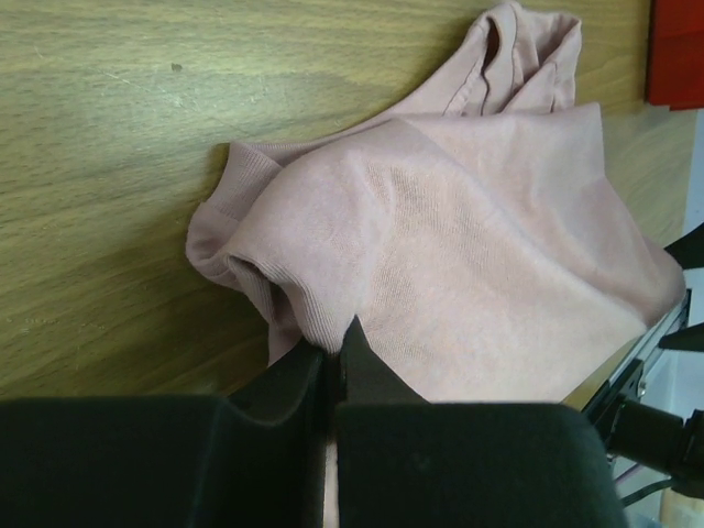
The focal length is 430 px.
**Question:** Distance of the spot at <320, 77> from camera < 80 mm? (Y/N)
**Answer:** N.

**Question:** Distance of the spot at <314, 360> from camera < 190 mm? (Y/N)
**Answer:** Y.

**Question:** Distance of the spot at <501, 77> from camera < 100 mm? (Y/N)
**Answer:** N.

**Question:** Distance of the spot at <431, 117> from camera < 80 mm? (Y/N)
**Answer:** N.

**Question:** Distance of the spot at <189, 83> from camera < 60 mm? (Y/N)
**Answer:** N.

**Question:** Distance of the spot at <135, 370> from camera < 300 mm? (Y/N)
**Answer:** Y.

